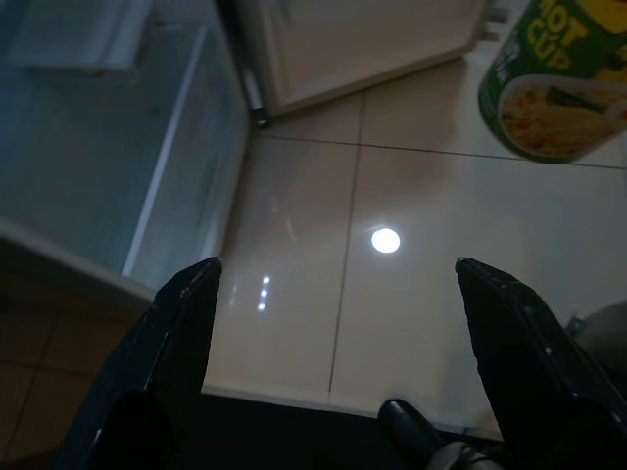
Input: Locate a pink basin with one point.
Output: I can't find the pink basin in this picture.
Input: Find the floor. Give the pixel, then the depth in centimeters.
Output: (323, 295), 74 centimeters
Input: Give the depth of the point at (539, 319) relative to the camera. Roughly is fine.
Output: I'd say 7 centimeters.
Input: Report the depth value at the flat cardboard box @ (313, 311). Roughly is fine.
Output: The camera can't see the flat cardboard box from here.
